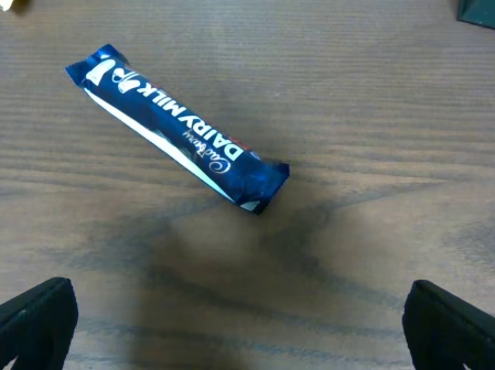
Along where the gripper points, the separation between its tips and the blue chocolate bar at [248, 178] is 0.099m.
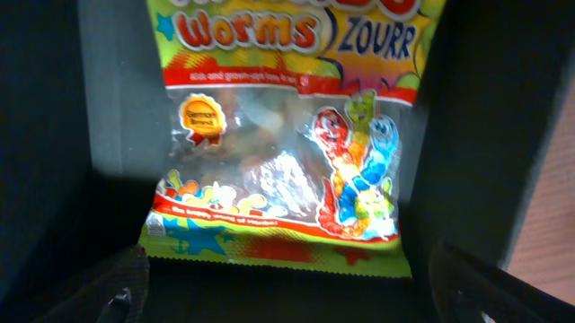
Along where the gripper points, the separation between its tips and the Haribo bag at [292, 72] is 0.068m.
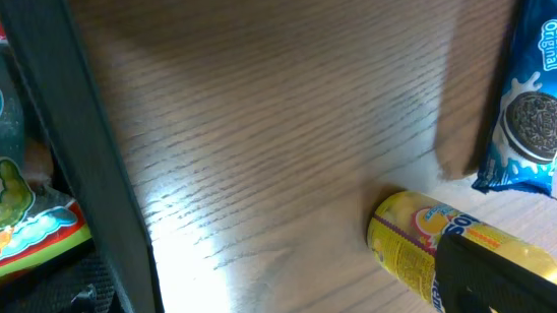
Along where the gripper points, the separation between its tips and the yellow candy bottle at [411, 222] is 0.088m.
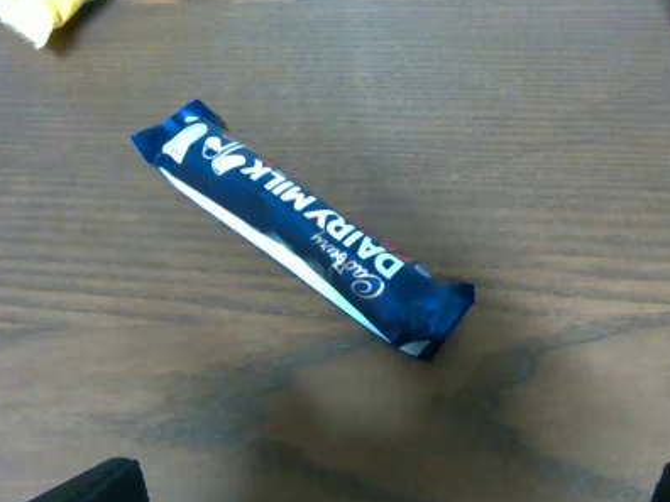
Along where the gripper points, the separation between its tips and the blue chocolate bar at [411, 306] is 0.099m.
